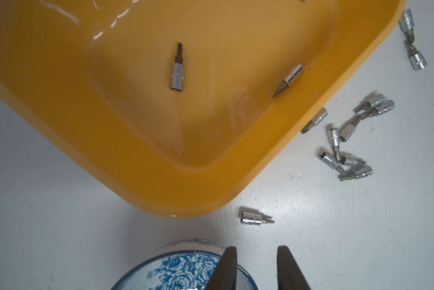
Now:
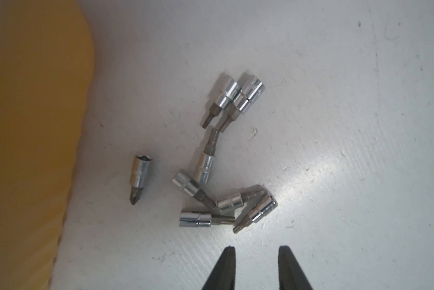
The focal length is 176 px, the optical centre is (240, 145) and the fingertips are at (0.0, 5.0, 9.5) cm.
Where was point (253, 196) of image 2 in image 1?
[360, 164]
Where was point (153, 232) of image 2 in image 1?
[299, 157]
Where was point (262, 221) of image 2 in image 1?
[361, 180]
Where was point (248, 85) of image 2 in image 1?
[386, 104]
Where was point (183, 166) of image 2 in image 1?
[337, 126]
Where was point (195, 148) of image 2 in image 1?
[344, 120]
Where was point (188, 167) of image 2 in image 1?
[339, 128]
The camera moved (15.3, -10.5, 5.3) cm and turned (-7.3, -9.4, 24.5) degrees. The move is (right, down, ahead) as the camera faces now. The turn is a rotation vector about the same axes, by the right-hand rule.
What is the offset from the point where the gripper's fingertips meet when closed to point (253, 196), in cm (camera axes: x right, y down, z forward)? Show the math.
Match in image 1: (360, 164)
Lens distortion: small
With the camera's turn undone = (360, 164) rotated by (7.3, 9.4, -24.5) degrees = (401, 77)
Disparity in x = 401 − 253 = 148 px
Pixels from centre = 401 − 240 = 161 px
Depth = (focal length × move right − pixels from centre × move ahead) ÷ disparity = (176 × 15.3 − 161 × 5.3) ÷ 148 = (2692.8 − 853.3) ÷ 148 = 1839.5 ÷ 148 = 12.4 cm
Right of the camera ≈ 0.9 cm
Down from the camera ≈ 3.4 cm
Offset = (right, down, depth) − fingertips = (0.9, 3.4, 12.4) − (0.0, 5.0, 9.5) = (0.9, -1.6, 2.9) cm
Between the fingers? no
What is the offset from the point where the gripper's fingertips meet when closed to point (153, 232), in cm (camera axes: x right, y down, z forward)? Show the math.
Match in image 1: (299, 157)
Lens distortion: small
With the camera's turn undone = (299, 157) rotated by (7.3, 9.4, -24.5) degrees = (328, 101)
Disparity in x = 328 − 153 = 175 px
Pixels from centre = 328 − 240 = 88 px
Depth = (focal length × move right − pixels from centre × move ahead) ÷ disparity = (176 × 15.3 − 88 × 5.3) ÷ 175 = (2692.8 − 466.4) ÷ 175 = 2226.4 ÷ 175 = 12.7 cm
Right of the camera ≈ -6.4 cm
Down from the camera ≈ 5.9 cm
Offset = (right, down, depth) − fingertips = (-6.4, 5.9, 12.7) − (0.0, 5.0, 9.5) = (-6.4, 0.9, 3.2) cm
Between the fingers? no
